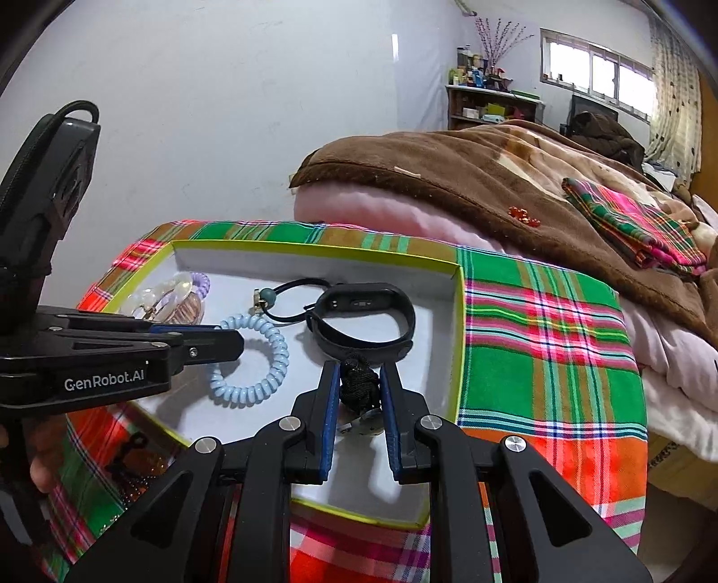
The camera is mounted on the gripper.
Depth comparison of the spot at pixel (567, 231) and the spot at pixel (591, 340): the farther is the spot at pixel (567, 231).
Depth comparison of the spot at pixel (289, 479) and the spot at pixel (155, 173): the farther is the spot at pixel (155, 173).
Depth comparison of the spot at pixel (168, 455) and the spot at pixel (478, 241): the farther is the spot at pixel (478, 241).
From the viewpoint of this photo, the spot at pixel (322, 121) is 103.1 cm away.
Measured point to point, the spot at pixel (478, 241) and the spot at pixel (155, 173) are 91.7 cm apart.
